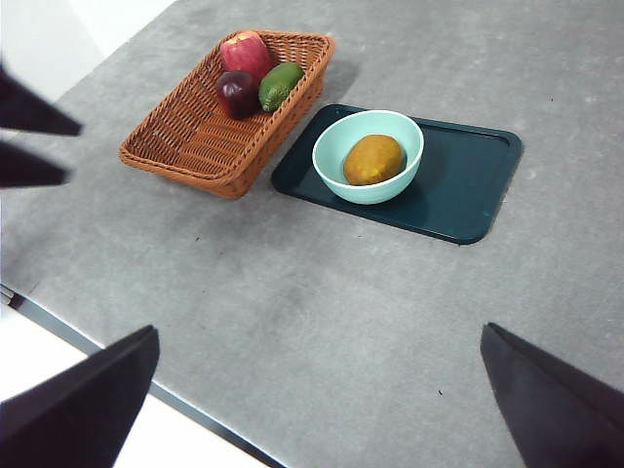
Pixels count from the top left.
Question: Does the width of the green fruit at (x=280, y=87) exceed 6 centimeters?
Answer: no

Question: The red fruit at (x=245, y=51) is how far from the mint-teal bowl at (x=327, y=150), in centimeters? Round it.
Answer: around 23 centimeters

Question: Compare the depth of the mint-teal bowl at (x=327, y=150) and the dark red-purple fruit at (x=236, y=93). Which is farther?
Answer: the dark red-purple fruit

Question: Looking at this picture, how long is the green fruit at (x=280, y=87), in centimeters? Round it.
Answer: around 7 centimeters

